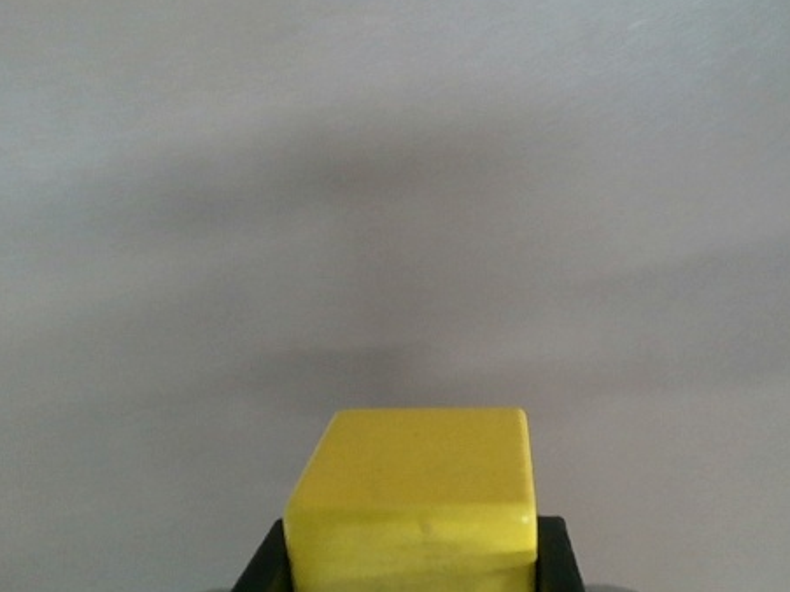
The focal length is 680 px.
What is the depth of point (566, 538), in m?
0.14
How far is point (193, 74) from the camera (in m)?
0.24
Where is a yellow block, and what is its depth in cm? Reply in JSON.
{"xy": [410, 519], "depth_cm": 12.5}
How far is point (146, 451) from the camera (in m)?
0.30
